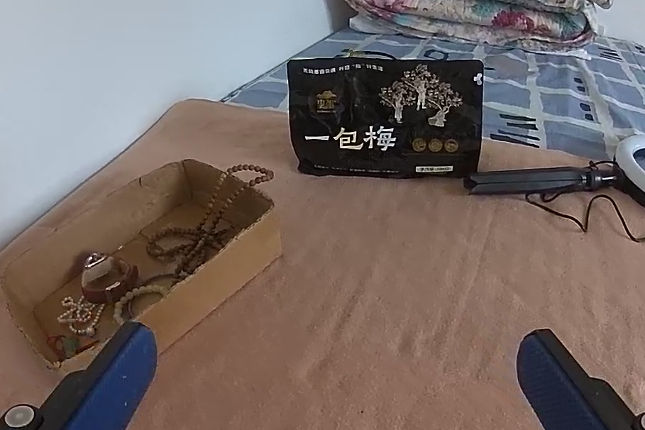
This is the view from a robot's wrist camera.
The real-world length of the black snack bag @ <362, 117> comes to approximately 9.1 in.
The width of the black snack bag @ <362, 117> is 5.7 in.
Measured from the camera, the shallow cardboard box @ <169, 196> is 19.4 in away.
